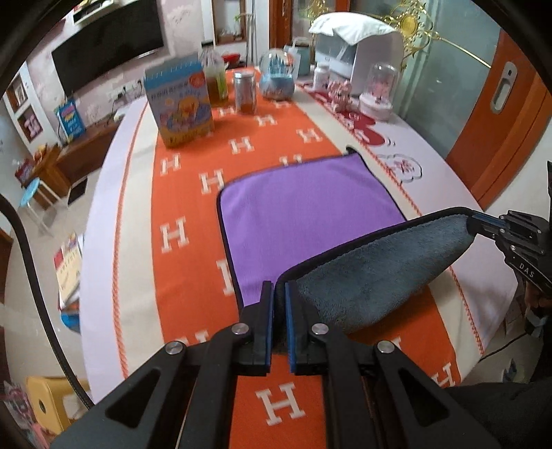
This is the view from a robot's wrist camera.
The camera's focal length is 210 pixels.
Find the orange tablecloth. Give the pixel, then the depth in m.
x=186, y=238, 0.30 m
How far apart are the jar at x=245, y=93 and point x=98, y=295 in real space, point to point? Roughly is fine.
0.51 m.
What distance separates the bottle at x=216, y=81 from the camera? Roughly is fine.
0.43 m.
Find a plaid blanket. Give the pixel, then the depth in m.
I can't see the plaid blanket here.
